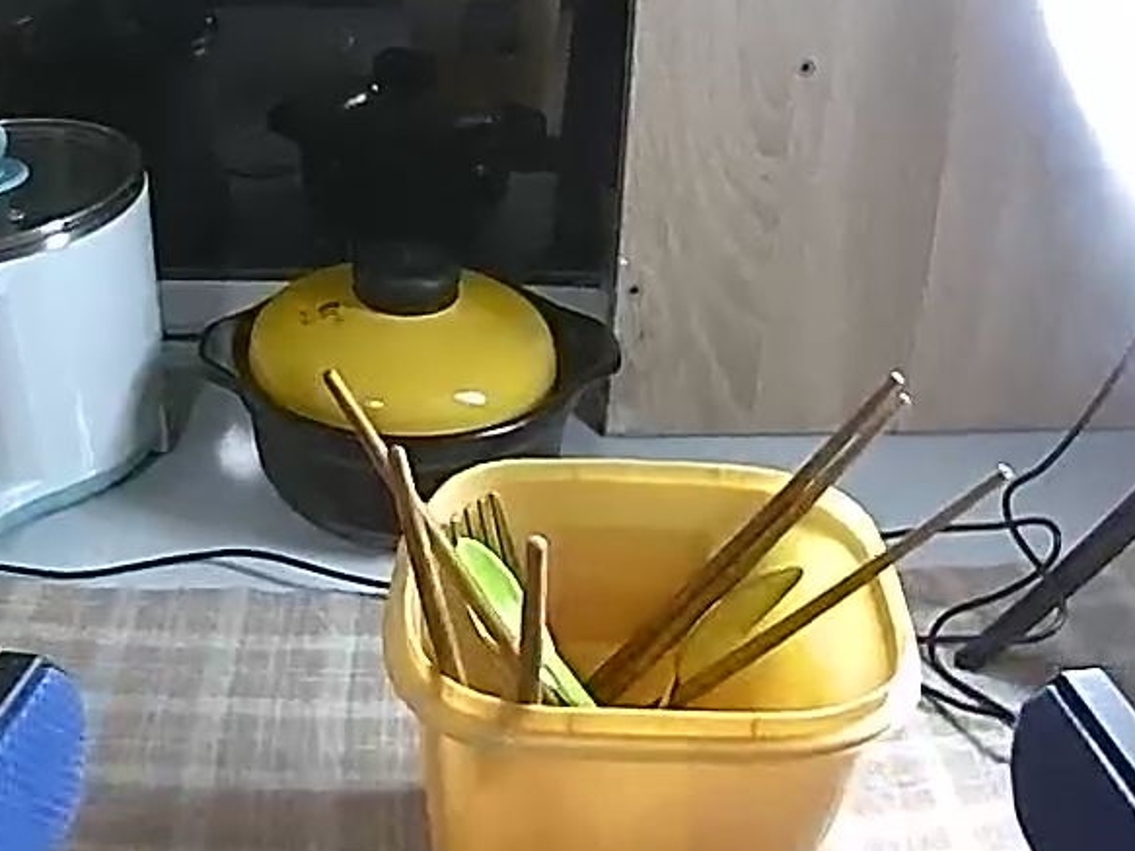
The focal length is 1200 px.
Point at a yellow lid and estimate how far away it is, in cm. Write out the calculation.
Pixel: (439, 347)
Endpoints: (250, 333), (555, 350)
Span in the image = sqrt((555 - 250)^2 + (350 - 333)^2) = 305 px
Real span ≈ 14.2 cm
Distance = focal length * real span / span in the image = 1200 * 14.2 / 305 = 55.9 cm
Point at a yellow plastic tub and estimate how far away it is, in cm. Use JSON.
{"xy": [590, 838], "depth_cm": 30.9}
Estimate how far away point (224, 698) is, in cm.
45.7
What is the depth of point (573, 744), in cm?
28.2
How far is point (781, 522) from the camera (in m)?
0.370
